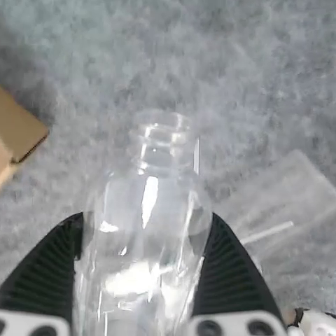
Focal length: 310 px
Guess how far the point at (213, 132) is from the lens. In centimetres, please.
19.5 centimetres
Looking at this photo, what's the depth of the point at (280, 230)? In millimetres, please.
228 millimetres
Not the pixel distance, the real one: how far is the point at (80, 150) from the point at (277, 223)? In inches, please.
5.7 inches
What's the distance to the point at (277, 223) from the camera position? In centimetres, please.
22.5 centimetres
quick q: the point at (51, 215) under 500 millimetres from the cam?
yep
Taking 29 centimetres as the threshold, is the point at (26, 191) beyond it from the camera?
nope
